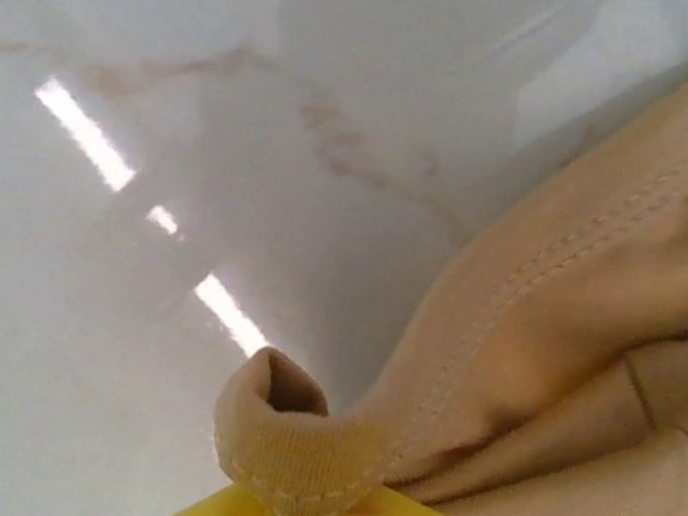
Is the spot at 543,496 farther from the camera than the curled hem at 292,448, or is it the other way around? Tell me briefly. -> The spot at 543,496 is deeper.
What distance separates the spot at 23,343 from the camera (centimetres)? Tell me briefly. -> About 11.9 centimeters.
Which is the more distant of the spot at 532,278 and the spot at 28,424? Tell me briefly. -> The spot at 28,424 is more distant.
